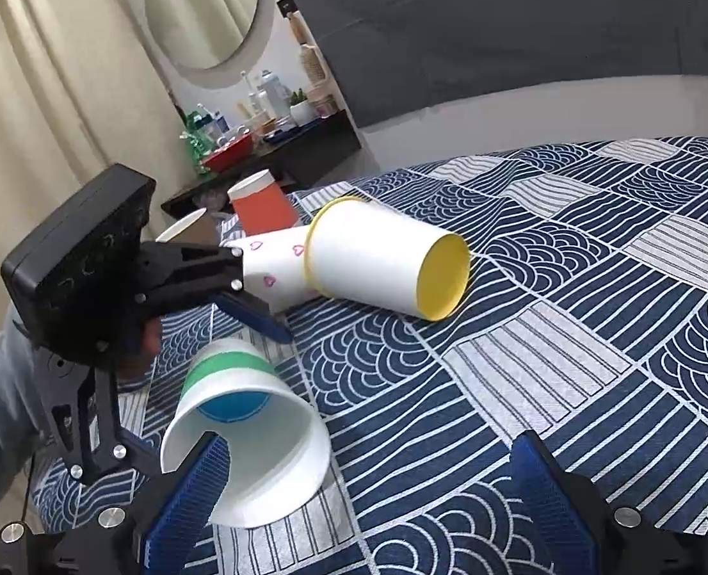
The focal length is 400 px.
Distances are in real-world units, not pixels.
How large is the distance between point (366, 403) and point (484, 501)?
3.50 inches

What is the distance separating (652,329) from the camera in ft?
0.524

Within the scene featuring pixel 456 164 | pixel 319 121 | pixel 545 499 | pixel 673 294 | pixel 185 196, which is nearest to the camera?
pixel 545 499

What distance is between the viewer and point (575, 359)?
0.169 m

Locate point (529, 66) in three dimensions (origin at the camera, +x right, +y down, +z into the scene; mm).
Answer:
(406, -540, 765)

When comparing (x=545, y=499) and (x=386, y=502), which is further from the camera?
(x=386, y=502)

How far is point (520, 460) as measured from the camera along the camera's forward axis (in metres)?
0.100

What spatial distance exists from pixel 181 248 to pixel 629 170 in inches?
15.44

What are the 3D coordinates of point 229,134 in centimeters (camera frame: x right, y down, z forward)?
(-43.0, -53.8, 125.3)

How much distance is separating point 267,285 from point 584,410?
0.749 ft

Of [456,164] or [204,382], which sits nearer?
[204,382]

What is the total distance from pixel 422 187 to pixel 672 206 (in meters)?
0.282

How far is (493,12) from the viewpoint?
2.363 ft

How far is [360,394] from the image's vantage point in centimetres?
21.2

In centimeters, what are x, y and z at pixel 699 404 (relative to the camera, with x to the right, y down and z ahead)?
(14.9, 4.5, 11.5)

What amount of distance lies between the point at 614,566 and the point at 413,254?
0.596 ft

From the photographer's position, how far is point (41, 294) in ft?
0.412

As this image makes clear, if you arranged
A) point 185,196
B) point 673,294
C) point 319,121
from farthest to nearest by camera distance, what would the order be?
point 185,196 → point 319,121 → point 673,294

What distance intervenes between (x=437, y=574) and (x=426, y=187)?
15.88 inches

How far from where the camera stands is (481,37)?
780mm

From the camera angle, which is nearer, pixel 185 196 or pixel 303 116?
pixel 303 116

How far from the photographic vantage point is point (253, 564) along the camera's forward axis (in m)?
0.142

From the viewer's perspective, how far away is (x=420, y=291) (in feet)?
0.712
